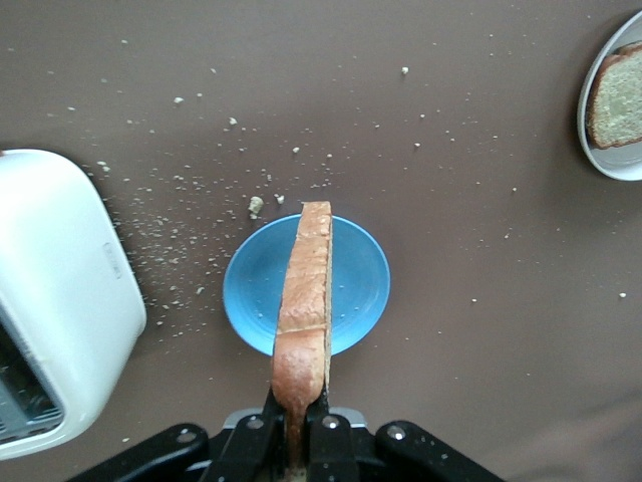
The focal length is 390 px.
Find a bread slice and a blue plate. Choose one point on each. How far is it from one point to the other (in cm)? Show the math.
Bread slice: at (614, 115), depth ≈ 43.2 cm
Blue plate: at (255, 275), depth ≈ 45.5 cm
Offset across the image ≈ 44.5 cm
Depth offset = 45.5 - 43.2 = 2.3 cm
Straight-line distance = sqrt(offset across the image^2 + depth offset^2) = sqrt(44.5^2 + 2.3^2) = 44.6 cm
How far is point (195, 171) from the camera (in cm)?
40.4
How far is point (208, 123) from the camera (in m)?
0.39
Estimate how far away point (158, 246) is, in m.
0.43
